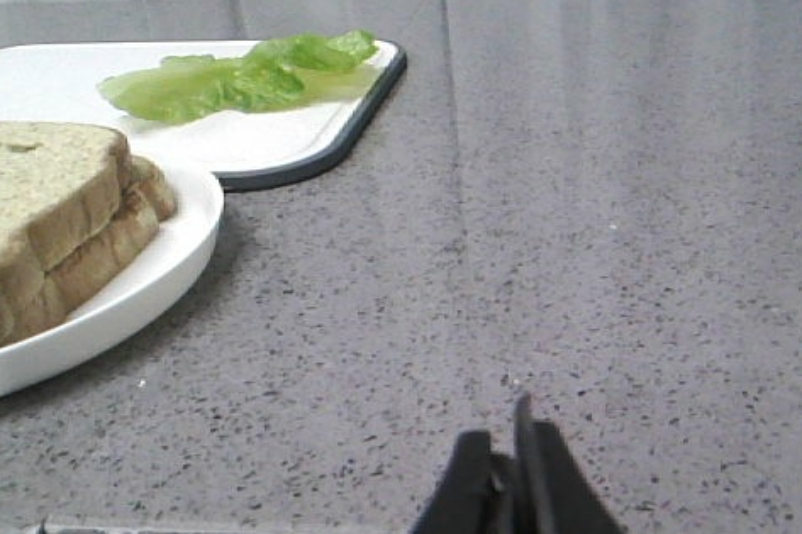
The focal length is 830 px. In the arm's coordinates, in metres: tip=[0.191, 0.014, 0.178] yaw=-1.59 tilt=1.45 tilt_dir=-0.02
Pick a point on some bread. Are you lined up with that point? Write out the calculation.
Bread: at (61, 207)
Going straight down, the gripper lands: below the picture
Error right in the picture ≈ -0.150 m
Error up in the picture ≈ 0.170 m
Picture right, in the arm's axes = (cos(yaw), sin(yaw)) = (cos(-1.59), sin(-1.59)) = (-0.019, -1.000)
Picture up, in the arm's axes = (-sin(yaw), cos(yaw)) = (1.000, -0.019)
Move = error right × picture right + error up × picture up = -0.150 × (-0.019, -1.000) + 0.170 × (1.000, -0.019) = (0.173, 0.147) m
Target = tip + move = (0.191, 0.014) + (0.173, 0.147) = (0.364, 0.161) m
Distance to move = √(0.173² + 0.147²) = 0.227 m
Lined up (within 0.02 m)? 0.227 ≥ 0.02, so no
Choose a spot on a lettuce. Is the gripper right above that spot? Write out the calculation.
Lettuce: at (302, 70)
Going straight down, the gripper lands: below the picture
Error right in the picture ≈ -0.116 m
Error up in the picture ≈ 0.388 m
Picture right, in the arm's axes = (cos(yaw), sin(yaw)) = (cos(-1.59), sin(-1.59)) = (-0.019, -1.000)
Picture up, in the arm's axes = (-sin(yaw), cos(yaw)) = (1.000, -0.019)
Move = error right × picture right + error up × picture up = -0.116 × (-0.019, -1.000) + 0.388 × (1.000, -0.019) = (0.390, 0.109) m
Target = tip + move = (0.191, 0.014) + (0.390, 0.109) = (0.581, 0.123) m
Distance to move = √(0.390² + 0.109²) = 0.405 m
Lined up (within 0.02 m)? 0.405 ≥ 0.02, so no
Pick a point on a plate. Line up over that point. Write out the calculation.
Plate: at (170, 265)
Going straight down, the gripper lands: below the picture
Error right in the picture ≈ -0.115 m
Error up in the picture ≈ 0.160 m
Picture right, in the arm's axes = (cos(yaw), sin(yaw)) = (cos(-1.59), sin(-1.59)) = (-0.019, -1.000)
Picture up, in the arm's axes = (-sin(yaw), cos(yaw)) = (1.000, -0.019)
Move = error right × picture right + error up × picture up = -0.115 × (-0.019, -1.000) + 0.160 × (1.000, -0.019) = (0.162, 0.112) m
Target = tip + move = (0.191, 0.014) + (0.162, 0.112) = (0.353, 0.126) m
Distance to move = √(0.162² + 0.112²) = 0.197 m
Already lined up (within 0.02 m)? 0.197 ≥ 0.02, so no
